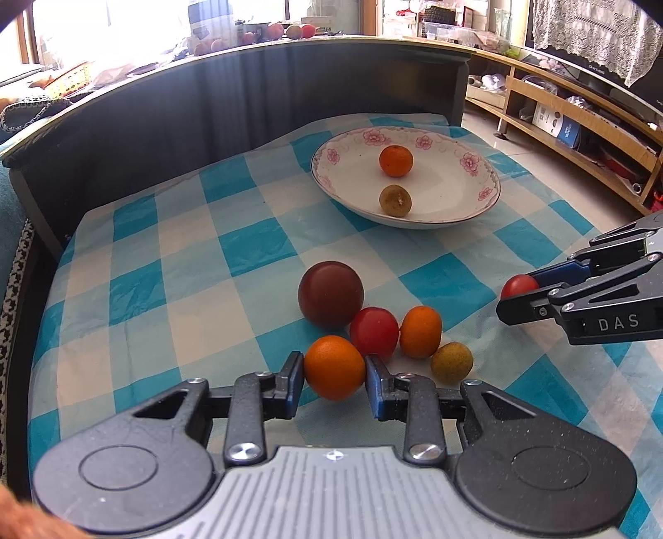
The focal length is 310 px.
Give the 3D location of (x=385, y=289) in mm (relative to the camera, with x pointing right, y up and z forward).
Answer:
(37, -1, 225)

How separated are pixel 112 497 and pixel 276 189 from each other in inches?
12.16

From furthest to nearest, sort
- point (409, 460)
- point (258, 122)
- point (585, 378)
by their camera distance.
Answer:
point (258, 122) > point (585, 378) > point (409, 460)

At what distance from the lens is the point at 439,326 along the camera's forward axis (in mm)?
179

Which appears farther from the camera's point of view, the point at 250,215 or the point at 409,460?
the point at 250,215

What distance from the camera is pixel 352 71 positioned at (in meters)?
0.32

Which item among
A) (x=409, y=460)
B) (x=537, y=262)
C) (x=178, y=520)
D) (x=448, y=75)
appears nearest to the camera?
(x=178, y=520)

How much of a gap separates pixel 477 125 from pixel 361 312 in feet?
4.94

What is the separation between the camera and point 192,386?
0.291 feet

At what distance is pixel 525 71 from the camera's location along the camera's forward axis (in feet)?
2.87

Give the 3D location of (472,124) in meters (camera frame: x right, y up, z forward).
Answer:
(0.676, 0.803, 1.255)

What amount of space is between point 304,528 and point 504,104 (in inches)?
60.23

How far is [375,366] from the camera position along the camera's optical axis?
0.13 m

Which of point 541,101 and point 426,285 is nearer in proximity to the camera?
point 426,285

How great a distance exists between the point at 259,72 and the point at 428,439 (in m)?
0.36

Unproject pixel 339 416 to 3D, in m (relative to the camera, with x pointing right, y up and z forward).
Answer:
(0.003, -0.074, 0.165)

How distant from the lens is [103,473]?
0.127 ft

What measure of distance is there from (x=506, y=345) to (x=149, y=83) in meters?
0.39

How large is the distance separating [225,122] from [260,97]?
0.05 m

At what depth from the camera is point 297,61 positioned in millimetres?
279

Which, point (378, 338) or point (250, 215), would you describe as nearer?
point (378, 338)

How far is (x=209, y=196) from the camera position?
0.990 feet

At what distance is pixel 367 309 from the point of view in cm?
18.6
